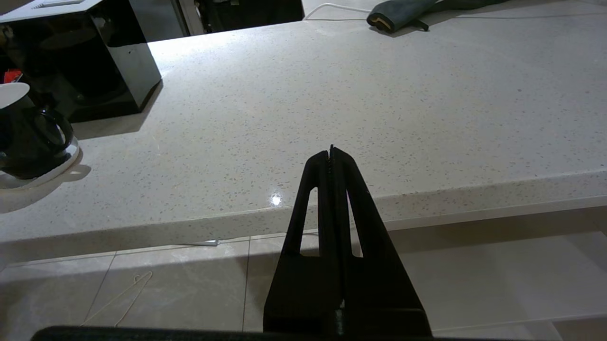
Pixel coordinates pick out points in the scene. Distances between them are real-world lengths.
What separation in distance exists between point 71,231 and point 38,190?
0.106 meters

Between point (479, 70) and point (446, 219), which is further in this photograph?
point (479, 70)

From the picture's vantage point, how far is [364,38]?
1.990 feet

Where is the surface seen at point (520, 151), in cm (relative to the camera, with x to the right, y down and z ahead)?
(23.8, -2.2, 33.3)

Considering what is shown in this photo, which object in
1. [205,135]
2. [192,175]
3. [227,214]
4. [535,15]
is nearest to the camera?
[227,214]

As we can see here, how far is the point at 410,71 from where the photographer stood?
1.615ft

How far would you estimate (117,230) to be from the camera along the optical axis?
312 mm

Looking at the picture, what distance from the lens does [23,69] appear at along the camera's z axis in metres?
0.429

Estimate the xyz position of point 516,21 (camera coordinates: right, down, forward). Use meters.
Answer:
(0.414, -0.294, 0.588)

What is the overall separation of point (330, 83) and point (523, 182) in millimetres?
297

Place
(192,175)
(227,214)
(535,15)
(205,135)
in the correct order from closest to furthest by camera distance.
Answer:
1. (227,214)
2. (192,175)
3. (205,135)
4. (535,15)

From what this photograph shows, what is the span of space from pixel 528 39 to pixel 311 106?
1.370 feet

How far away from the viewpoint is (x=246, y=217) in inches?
12.14

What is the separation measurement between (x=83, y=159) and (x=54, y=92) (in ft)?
0.443

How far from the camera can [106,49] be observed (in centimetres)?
41.4

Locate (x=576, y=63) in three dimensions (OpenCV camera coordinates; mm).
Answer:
(409, -163, 453)

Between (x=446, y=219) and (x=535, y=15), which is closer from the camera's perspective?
(x=446, y=219)

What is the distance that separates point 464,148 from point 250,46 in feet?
1.573

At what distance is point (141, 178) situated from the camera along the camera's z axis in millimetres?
364

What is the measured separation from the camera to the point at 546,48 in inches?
19.57

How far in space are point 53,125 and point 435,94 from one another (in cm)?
50.6

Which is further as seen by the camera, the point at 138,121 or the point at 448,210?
the point at 138,121

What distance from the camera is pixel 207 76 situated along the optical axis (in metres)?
0.554
